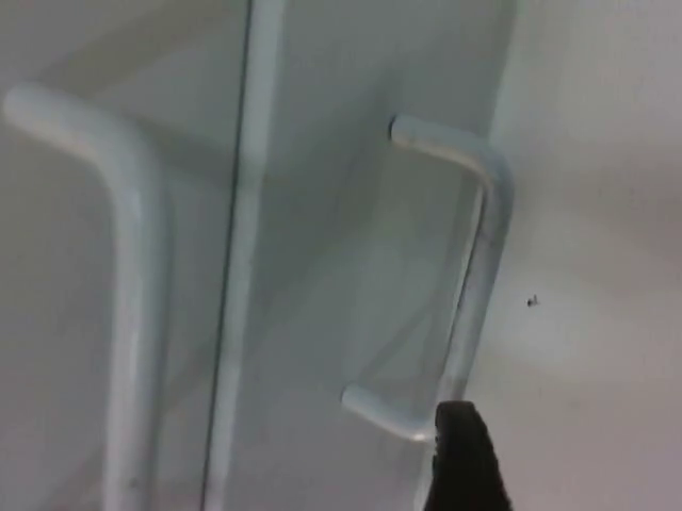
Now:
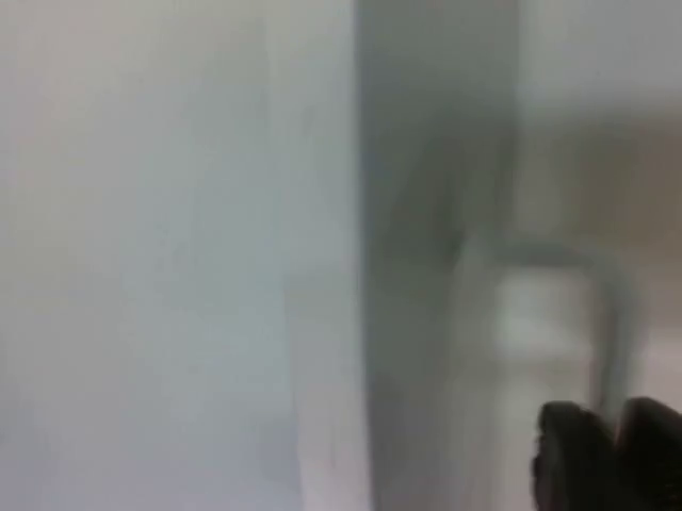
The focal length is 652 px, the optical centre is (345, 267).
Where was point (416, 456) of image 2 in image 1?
out of view
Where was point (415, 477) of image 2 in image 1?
out of view
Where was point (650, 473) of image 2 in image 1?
on the gripper
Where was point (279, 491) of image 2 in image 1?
out of view
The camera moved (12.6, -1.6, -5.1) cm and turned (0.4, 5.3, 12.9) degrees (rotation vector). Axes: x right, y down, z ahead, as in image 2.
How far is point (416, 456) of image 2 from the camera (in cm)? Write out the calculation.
Match in image 1: out of view, so can't triangulate
Estimated depth ≈ 18.1 cm
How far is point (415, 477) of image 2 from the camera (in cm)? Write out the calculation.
Match in image 1: out of view, so can't triangulate
Estimated depth ≈ 18.2 cm
